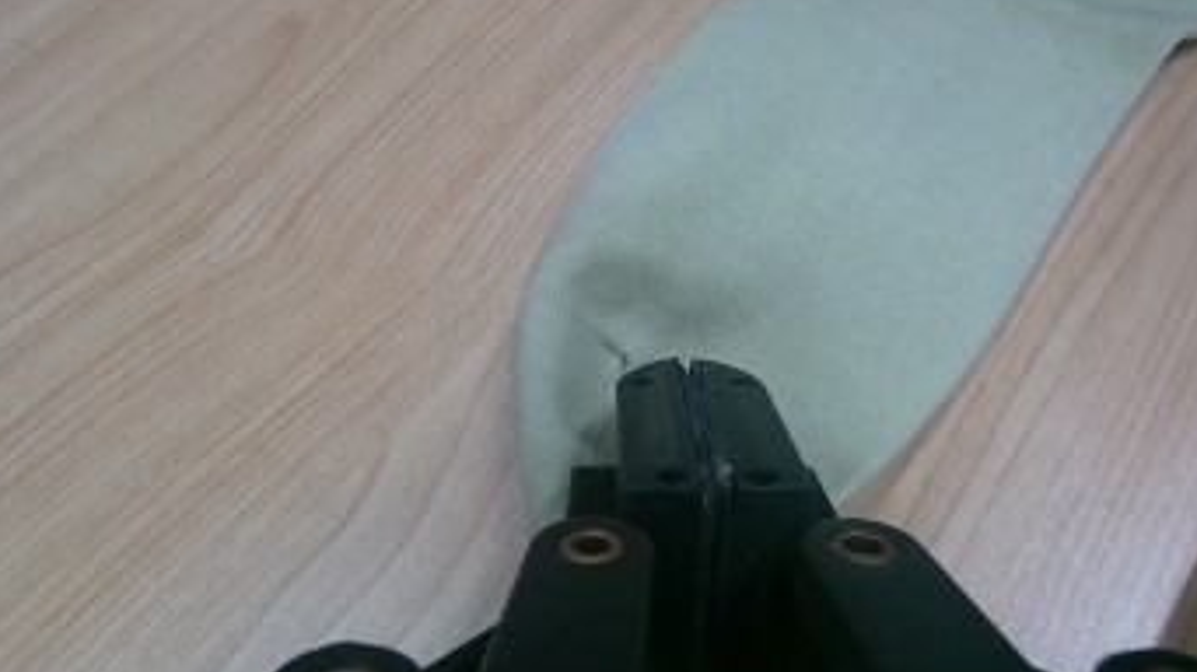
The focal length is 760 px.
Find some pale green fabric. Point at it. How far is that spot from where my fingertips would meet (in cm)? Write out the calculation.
Where the fingertips would meet: pixel (677, 453), depth ≈ 11.4 cm
Pale green fabric: pixel (841, 166), depth ≈ 12.3 cm
Ahead = object depth − fingertip depth = 12.3 − 11.4 = 0.9 cm
Right of the fingertips ≈ 2.7 cm
Down from the fingertips ≈ -4.6 cm
Total distance = √(ahead² + right² + down²) = √(0.9² + 2.7² + (-4.6)²) = 5.4 cm
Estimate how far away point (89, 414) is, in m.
0.128
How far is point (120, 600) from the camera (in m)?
0.112
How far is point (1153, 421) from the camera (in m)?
0.111
